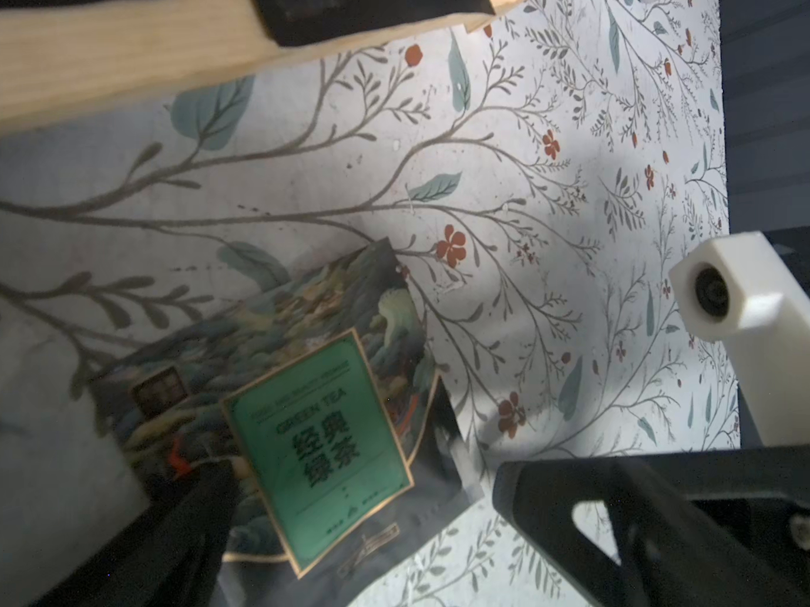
Q1. To grasp the green label at (312,429), what opening width is needed, in inches? Use a full sentence.
A1. For the green label at (312,429), the width is 1.5 inches.

Q2. How much distance separates the camera from the green label at (312,429), in inches? Use a full sentence.
A2. From where the picture was taken, the green label at (312,429) is about 4.3 inches away.

